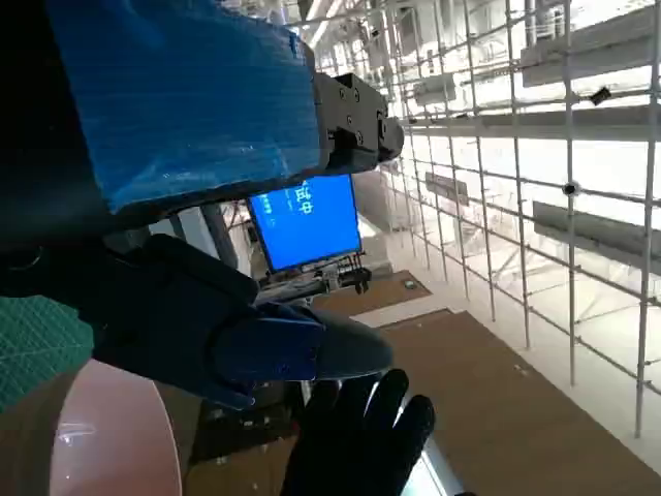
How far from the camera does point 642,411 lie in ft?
8.242

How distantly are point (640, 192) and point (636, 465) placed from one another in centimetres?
150.0

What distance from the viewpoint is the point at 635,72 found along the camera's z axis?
2152 mm

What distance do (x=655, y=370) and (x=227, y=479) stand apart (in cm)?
271.3

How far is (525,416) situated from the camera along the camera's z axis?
2504mm

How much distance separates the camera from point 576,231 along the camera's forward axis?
9.394ft

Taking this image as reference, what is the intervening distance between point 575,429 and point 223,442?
7.056 ft

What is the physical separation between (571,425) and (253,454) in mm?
1928

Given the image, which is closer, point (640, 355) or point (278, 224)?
point (278, 224)

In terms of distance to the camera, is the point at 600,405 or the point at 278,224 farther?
the point at 600,405

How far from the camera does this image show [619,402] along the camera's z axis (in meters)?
2.609

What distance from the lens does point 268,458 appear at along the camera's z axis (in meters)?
2.415

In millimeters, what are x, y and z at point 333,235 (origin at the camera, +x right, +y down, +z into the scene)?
(13, -52, 1346)

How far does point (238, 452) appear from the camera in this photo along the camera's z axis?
2475 mm

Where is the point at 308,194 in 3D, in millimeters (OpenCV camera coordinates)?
(-64, -171, 1239)

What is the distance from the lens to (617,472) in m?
2.112

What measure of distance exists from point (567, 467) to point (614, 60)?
2237 millimetres

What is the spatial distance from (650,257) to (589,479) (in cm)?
129.3

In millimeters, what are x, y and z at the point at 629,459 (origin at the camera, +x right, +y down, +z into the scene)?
(1629, 1132, 2179)

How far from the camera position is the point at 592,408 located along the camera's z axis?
259.5 centimetres
